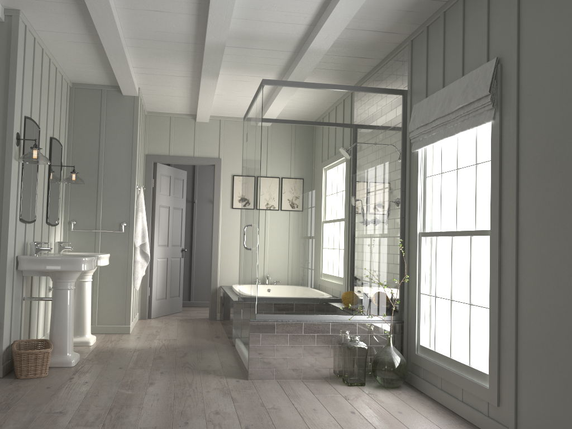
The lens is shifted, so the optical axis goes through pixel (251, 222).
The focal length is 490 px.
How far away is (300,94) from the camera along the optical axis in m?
3.97

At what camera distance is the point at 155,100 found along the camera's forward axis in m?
6.10

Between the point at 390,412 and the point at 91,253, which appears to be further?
the point at 91,253

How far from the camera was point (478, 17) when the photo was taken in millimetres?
3098

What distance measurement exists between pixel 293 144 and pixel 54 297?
91.8 inches

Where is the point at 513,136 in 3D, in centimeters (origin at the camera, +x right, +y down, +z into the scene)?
(144, -47, 271)

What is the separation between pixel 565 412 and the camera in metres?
2.29

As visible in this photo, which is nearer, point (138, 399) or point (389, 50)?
point (138, 399)

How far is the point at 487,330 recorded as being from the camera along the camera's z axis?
9.57 feet

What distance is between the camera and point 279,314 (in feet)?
12.7

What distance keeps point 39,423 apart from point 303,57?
11.2ft

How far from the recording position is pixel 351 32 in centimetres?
399

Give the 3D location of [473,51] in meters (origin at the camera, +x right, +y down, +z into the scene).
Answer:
(1.41, -1.09, 3.13)

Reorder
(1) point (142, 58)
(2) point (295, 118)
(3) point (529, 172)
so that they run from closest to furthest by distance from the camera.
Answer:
(3) point (529, 172) < (2) point (295, 118) < (1) point (142, 58)

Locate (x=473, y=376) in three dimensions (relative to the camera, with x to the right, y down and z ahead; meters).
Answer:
(1.36, 0.95, 3.03)

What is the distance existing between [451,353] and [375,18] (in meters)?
2.49

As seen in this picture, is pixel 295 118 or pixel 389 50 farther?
pixel 389 50

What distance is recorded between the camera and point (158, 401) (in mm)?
3224

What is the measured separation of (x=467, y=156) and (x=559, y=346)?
1.36m

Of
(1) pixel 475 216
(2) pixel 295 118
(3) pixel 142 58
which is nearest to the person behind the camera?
(1) pixel 475 216

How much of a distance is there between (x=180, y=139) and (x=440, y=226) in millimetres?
4080

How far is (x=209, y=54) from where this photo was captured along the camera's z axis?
14.1ft

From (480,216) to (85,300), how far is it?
366 cm
